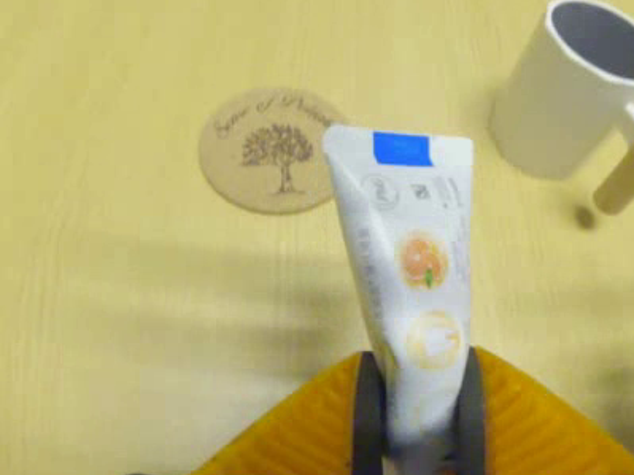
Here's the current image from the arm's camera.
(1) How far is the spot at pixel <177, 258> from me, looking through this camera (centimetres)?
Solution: 27.2 cm
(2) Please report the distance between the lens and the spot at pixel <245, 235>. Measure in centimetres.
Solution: 28.0 cm
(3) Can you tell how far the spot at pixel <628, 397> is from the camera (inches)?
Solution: 9.4 in
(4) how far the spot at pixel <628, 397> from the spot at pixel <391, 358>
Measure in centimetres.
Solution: 20.8 cm
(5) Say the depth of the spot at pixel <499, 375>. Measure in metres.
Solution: 0.130 m
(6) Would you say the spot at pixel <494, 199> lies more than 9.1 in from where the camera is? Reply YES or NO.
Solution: YES
